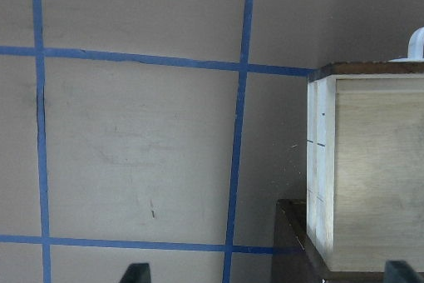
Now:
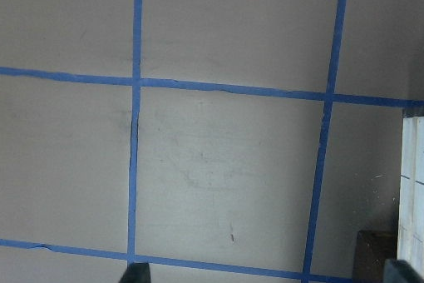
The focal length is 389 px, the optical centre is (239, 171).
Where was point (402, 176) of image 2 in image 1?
[308, 141]
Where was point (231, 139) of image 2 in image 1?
[146, 112]
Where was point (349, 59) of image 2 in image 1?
[261, 29]
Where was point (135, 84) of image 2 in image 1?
[38, 54]
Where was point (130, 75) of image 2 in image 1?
[31, 44]
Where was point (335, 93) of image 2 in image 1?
[249, 63]
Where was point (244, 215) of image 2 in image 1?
[163, 190]
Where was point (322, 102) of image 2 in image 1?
[236, 73]
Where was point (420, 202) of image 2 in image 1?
[320, 163]
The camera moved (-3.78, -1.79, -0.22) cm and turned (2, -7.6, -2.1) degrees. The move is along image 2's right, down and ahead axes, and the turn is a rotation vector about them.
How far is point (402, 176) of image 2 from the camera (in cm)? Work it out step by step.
Same point in image 1: (308, 141)
Lens distortion: small
Without the rotation = (308, 141) rotated by (-2, 7.6, 2.1) degrees = (363, 157)
Disparity in x = 363 - 402 = -39 px
Pixels from centre = 363 - 239 = 124 px
Depth = (focal length * move right - pixels from centre * move ahead) / disparity = (389 * (-3.78) - 124 * (-0.22)) / (-39) = (-1470.42 - (-27.28)) / (-39) = -1443.14 / (-39) = 37.0 cm
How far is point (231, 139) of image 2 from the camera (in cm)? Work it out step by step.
Same point in image 1: (146, 112)
Lens distortion: small
Without the rotation = (146, 112) rotated by (-2, 7.6, 2.1) degrees = (201, 125)
Disparity in x = 201 - 231 = -30 px
Pixels from centre = 201 - 239 = -38 px
Depth = (focal length * move right - pixels from centre * move ahead) / disparity = (389 * (-3.78) - (-38) * (-0.22)) / (-30) = (-1470.42 - 8.36) / (-30) = -1478.78 / (-30) = 49.3 cm
